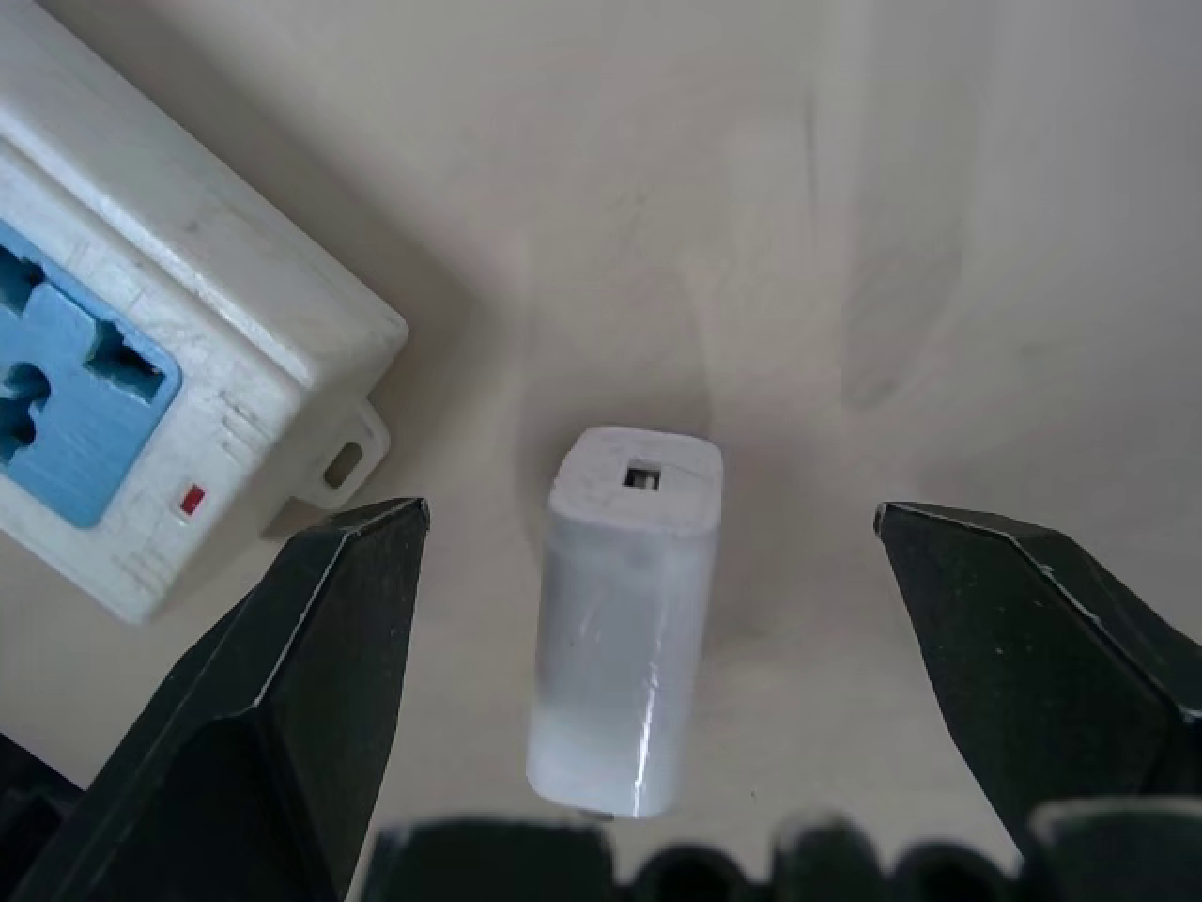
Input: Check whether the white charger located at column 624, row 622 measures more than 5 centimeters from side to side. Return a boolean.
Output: False
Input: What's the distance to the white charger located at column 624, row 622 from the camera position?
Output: I'd estimate 9 centimeters.
